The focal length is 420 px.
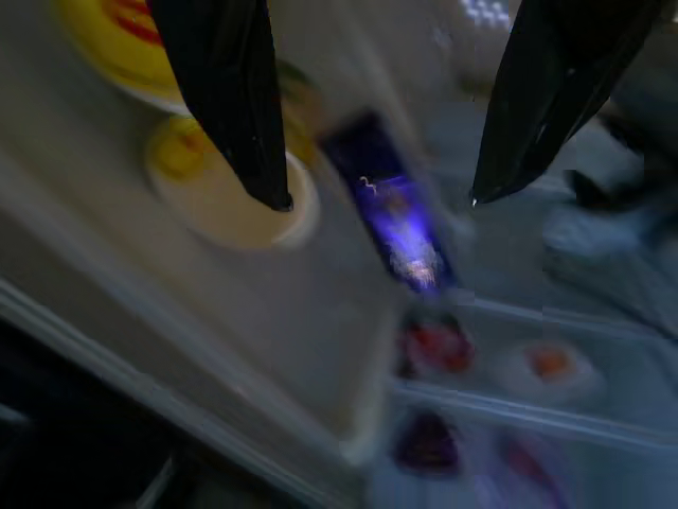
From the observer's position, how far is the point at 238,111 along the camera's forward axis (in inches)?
2.95

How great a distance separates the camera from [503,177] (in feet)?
0.31

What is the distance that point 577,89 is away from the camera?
0.227 ft

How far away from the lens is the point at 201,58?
0.222 feet

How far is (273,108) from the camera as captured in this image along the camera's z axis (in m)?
0.09

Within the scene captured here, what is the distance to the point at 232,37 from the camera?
0.214 ft

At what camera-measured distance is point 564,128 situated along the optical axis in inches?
3.03

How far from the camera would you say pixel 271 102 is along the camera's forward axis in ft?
0.28
